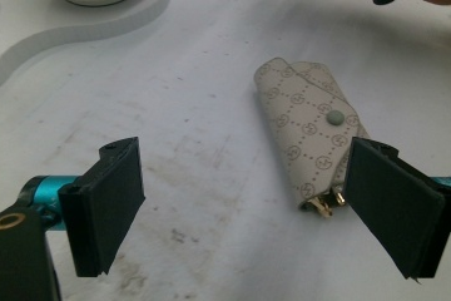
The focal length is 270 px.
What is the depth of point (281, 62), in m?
0.194
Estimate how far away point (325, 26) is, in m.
0.278
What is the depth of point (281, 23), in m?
0.278
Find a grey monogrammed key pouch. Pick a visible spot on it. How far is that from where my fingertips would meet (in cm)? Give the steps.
Where the fingertips would meet: at (242, 168), depth ≈ 11.4 cm
Grey monogrammed key pouch: at (312, 116), depth ≈ 16.7 cm
Forward = object depth - fingertip depth = 16.7 - 11.4 = 5.3 cm
Right of the fingertips ≈ 4.8 cm
Down from the fingertips ≈ -2.9 cm
Distance = √(forward² + right² + down²) = √(5.3² + 4.8² + (-2.9)²) = 7.7 cm
